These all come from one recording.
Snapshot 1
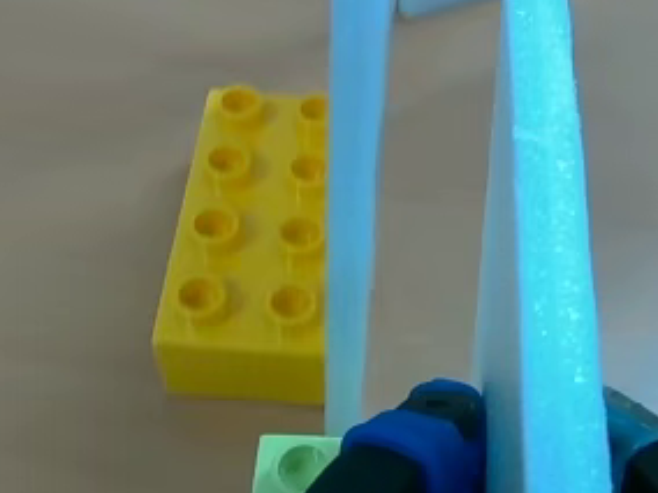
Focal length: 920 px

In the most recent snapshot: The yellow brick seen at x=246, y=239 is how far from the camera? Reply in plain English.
The camera is 17.0 centimeters from the yellow brick seen at x=246, y=239.
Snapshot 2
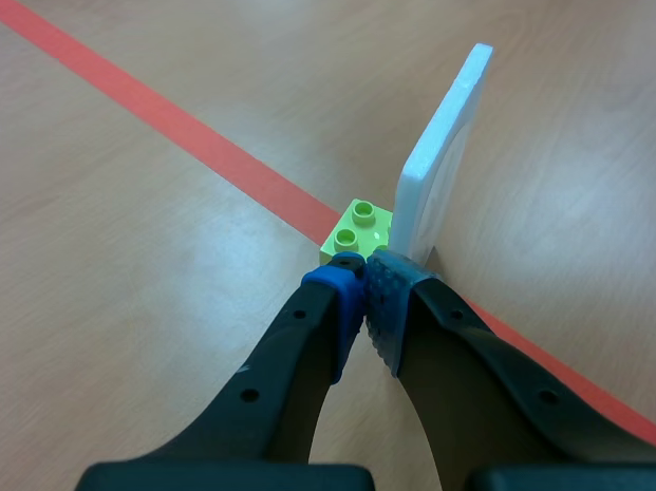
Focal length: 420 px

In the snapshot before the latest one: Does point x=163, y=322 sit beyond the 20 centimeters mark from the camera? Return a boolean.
false
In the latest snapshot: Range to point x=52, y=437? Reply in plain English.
Around 13.6 centimeters.
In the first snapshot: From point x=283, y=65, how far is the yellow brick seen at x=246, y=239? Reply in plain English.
I'd say 6.4 centimeters.
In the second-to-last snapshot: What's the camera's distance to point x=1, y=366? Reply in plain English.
It's roughly 17.4 centimeters from the lens.
